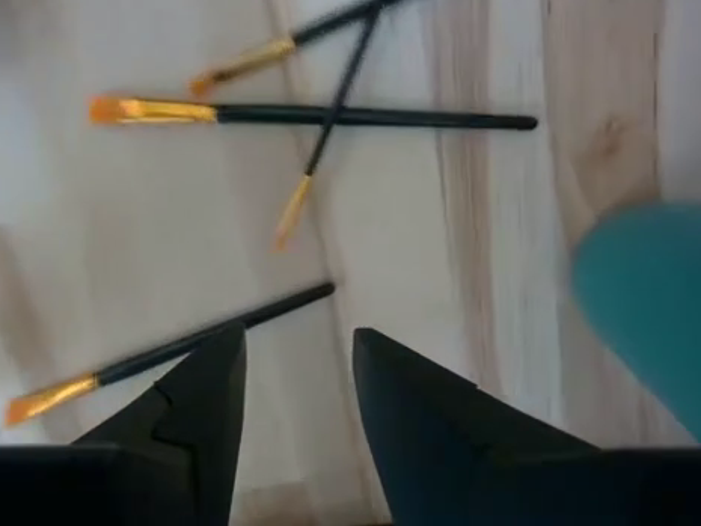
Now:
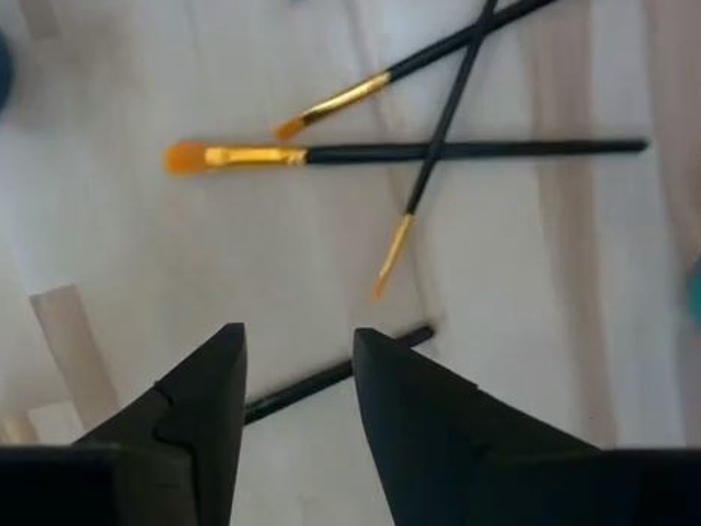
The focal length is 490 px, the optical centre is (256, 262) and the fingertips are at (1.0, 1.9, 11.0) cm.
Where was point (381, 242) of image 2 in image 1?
[281, 198]
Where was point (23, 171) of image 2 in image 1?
out of view
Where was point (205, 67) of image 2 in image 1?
[126, 21]
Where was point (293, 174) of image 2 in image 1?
[204, 130]
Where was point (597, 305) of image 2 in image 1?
[488, 276]
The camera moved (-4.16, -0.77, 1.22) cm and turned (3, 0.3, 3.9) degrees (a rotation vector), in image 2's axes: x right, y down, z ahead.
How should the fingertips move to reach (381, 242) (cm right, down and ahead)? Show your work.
Match in image 1: (281, 198)
Lens distortion: small
With the camera's turn undone = (281, 198) rotated by (-3, -0.3, -3.9) degrees = (275, 222)
Parallax in x = 275 - 381 = -106 px
Pixels from centre = 275 - 256 = 19 px
Depth = (focal length * move right - pixels from centre * move ahead) / parallax = (490 * (-4.16) - 19 * 1.22) / (-106) = (-2038.4 - 23.18) / (-106) = -2061.58 / (-106) = 19.4 cm
Right of the camera = (x - centre x) * depth / focal length = (381 - 256) * 19.4 / 490 = 4.9 cm
Down from the camera = (y - centre y) * depth / focal length = (242 - 262) * 19.4 / 490 = -0.8 cm
Offset = (right, down, depth) - fingertips = (4.9, -0.8, 19.4) - (1.0, 1.9, 11.0) = (3.9, -2.7, 8.4) cm
Would closing now pinch that exact spot? no
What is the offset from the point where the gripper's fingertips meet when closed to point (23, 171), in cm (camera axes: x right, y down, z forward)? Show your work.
Match in image 1: out of view, so can't triangulate
Depth by eye ~ 20.7 cm
Right of the camera = (x - centre x) * depth / focal length = (23 - 256) * 20.7 / 490 = -9.8 cm
Down from the camera = (y - centre y) * depth / focal length = (171 - 262) * 20.7 / 490 = -3.8 cm
Offset = (right, down, depth) - fingertips = (-9.8, -3.8, 20.7) - (1.0, 1.9, 11.0) = (-10.8, -5.7, 9.7) cm
Would closing now pinch that exact spot? no
